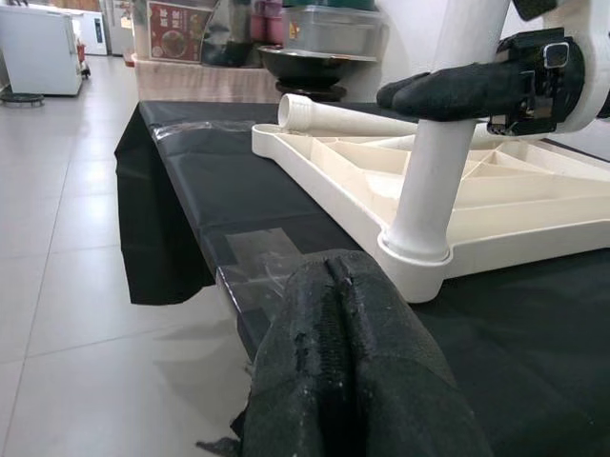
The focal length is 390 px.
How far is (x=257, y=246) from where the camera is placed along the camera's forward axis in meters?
0.34

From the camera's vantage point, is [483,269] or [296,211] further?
[296,211]

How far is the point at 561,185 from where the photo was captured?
0.47 m

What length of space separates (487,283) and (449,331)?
8.1 centimetres

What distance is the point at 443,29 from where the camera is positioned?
0.24m

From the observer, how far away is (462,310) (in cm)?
28.5

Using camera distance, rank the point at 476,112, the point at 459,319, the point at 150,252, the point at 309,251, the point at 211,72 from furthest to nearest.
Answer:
the point at 211,72 → the point at 150,252 → the point at 309,251 → the point at 459,319 → the point at 476,112

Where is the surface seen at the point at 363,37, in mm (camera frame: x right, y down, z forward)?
(167, -617, 1262)

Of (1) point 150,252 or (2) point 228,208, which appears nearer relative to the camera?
(2) point 228,208

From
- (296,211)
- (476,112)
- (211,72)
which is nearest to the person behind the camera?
(476,112)

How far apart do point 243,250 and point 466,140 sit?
0.19m

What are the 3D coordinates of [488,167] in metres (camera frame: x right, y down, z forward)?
(0.245, -0.083, 0.540)

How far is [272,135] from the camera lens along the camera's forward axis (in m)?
0.53

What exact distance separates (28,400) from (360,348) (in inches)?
46.95

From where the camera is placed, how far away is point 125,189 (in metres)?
0.86

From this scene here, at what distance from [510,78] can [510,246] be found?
0.510 feet

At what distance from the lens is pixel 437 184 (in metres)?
0.25

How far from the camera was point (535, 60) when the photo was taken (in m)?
0.22

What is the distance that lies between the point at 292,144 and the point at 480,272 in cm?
29.1

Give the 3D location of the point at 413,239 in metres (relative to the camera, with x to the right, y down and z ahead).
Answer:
(0.070, 0.008, 0.269)

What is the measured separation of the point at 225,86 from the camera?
1.47 meters

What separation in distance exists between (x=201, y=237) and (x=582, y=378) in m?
0.30

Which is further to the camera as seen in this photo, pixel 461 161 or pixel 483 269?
pixel 483 269
